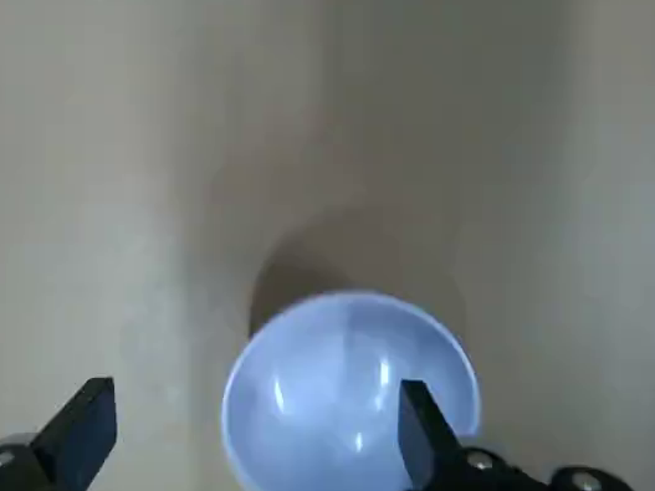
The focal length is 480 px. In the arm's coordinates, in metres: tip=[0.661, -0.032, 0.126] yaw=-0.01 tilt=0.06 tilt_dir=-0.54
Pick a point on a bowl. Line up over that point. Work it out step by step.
Bowl: pixel (312, 388)
Going straight down, the gripper lands at: (264, 284)
Error right in the image ≈ 0.027 m
Error up in the image ≈ -0.059 m
Image right, in the arm's axes = (cos(yaw), sin(yaw)) = (cos(-0.01), sin(-0.01)) = (1.000, -0.010)
Image up, in the arm's axes = (-sin(yaw), cos(yaw)) = (0.010, 1.000)
Move = error right × image right + error up × image up = 0.027 × (1.000, -0.010) + (-0.059) × (0.010, 1.000) = (0.026, -0.059) m
Goal = tip + move = (0.661, -0.032) + (0.026, -0.059) = (0.687, -0.091) m
Length of the move = √(0.026² + (-0.059)²) = 0.064 m
Lined up before the move (within 0.02 m)? 0.064 ≥ 0.02, so no
